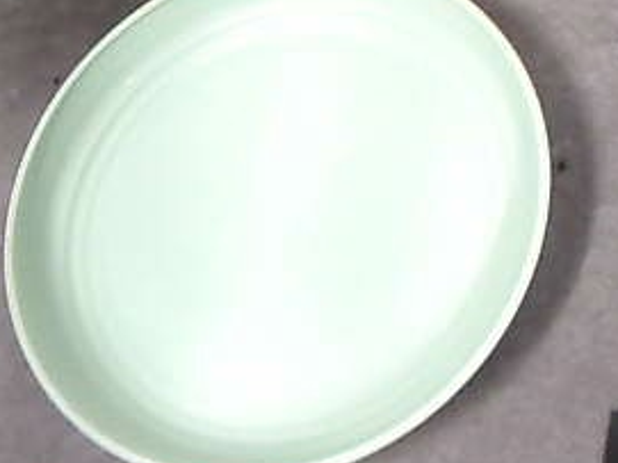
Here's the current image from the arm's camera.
How wide is the green plate, so I know how far to open the claw? Tell me briefly. Somewhere near 19.4 cm.
How far away from the viewer does the green plate sit? Tell me briefly. Somewhere near 37.3 cm.
